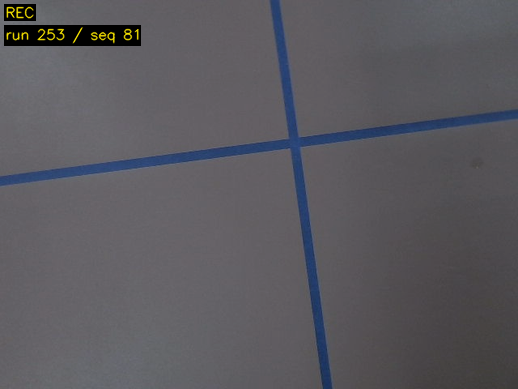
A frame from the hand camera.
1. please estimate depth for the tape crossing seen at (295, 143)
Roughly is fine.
approximately 385 millimeters
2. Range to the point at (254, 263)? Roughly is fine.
approximately 384 millimeters
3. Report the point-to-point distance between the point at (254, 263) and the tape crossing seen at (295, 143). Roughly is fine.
approximately 130 millimeters
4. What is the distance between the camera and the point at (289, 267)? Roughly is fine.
approximately 384 millimeters
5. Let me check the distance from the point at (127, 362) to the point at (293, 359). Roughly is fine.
approximately 169 millimeters
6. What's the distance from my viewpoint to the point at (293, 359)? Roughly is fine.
approximately 383 millimeters
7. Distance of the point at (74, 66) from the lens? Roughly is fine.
approximately 387 millimeters
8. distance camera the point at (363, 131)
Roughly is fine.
approximately 385 millimeters
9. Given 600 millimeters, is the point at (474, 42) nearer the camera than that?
yes
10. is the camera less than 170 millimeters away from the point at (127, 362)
no
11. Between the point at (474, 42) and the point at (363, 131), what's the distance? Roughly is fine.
approximately 146 millimeters
